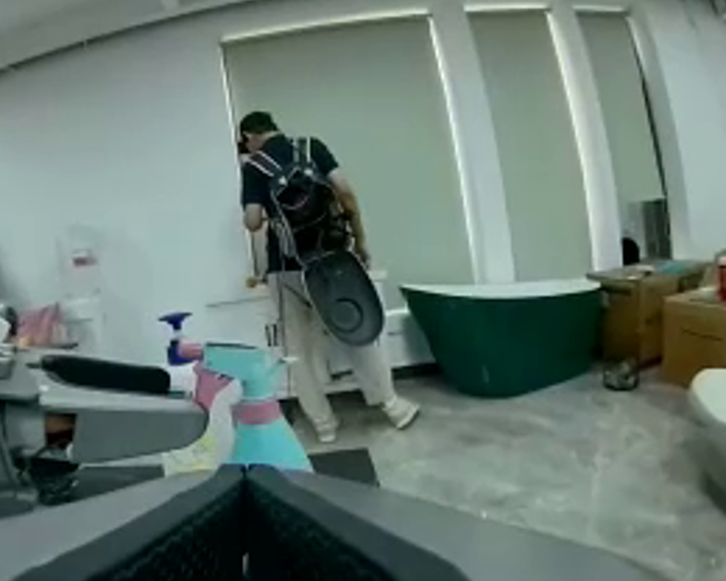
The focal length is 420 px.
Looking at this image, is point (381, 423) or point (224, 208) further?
point (224, 208)

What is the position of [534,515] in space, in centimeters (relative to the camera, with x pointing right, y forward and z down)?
(63.9, 145.6, 79.3)

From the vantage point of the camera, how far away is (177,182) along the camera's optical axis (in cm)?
257.7

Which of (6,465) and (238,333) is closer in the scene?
(6,465)

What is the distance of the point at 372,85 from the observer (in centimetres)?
284.6

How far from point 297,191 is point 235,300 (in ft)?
2.61

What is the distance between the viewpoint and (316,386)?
218.1 centimetres

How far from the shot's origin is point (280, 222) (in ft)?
6.13

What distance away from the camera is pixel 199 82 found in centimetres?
253.1

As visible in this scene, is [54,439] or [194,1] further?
[194,1]

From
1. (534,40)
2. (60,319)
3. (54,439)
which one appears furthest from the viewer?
(534,40)

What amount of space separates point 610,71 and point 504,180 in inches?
55.68

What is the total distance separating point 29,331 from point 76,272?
479mm

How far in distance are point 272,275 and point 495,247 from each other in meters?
1.69

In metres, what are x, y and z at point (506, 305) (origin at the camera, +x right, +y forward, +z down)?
(0.782, 2.350, 0.087)

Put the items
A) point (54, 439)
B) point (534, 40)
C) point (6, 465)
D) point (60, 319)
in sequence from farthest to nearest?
point (534, 40)
point (60, 319)
point (54, 439)
point (6, 465)

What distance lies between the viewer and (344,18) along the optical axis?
8.778ft

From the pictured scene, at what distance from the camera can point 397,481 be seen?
1.76m

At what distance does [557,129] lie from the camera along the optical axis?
10.229 ft

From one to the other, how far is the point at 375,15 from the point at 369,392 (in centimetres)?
252.2

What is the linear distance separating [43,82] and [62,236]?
4.164 feet

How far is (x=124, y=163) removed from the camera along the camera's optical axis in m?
2.48

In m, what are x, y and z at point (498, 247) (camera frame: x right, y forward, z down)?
(0.949, 3.004, -0.291)
